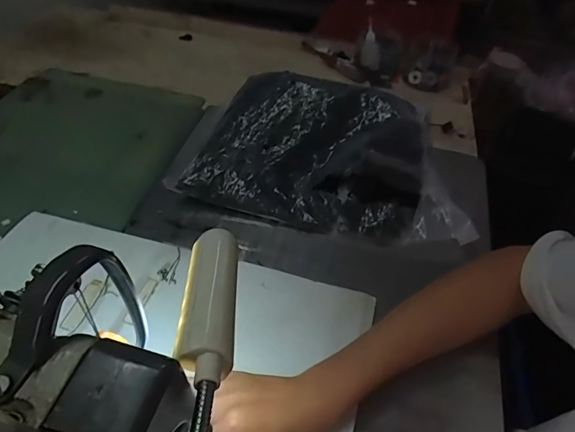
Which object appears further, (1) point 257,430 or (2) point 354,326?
(2) point 354,326

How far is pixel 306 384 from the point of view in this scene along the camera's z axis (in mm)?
327

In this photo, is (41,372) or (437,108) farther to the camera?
(437,108)

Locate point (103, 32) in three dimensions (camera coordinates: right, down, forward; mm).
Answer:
(-319, -321, 732)

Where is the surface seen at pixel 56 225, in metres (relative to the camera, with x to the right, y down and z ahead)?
(-0.255, 0.011, 0.468)

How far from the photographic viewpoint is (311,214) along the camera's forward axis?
461mm

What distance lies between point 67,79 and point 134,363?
0.626 metres

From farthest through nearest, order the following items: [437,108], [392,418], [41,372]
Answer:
[437,108] > [392,418] > [41,372]

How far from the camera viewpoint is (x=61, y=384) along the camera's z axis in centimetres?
13.7

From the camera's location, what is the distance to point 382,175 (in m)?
0.465

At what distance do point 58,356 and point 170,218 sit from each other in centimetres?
35.6

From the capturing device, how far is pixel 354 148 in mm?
490

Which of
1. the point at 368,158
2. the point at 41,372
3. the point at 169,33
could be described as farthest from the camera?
the point at 169,33

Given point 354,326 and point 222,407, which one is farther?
point 354,326

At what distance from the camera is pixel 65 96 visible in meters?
0.618

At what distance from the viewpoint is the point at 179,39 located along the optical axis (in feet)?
2.480

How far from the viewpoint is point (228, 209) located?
48.1cm

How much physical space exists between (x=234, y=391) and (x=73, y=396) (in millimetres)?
191

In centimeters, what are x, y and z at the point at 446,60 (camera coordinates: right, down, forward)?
(29.0, -28.2, 72.3)

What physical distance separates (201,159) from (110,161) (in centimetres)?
14.3

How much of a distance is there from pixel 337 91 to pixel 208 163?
219mm

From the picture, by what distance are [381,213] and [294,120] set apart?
171 mm

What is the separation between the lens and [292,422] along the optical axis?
30.4 centimetres
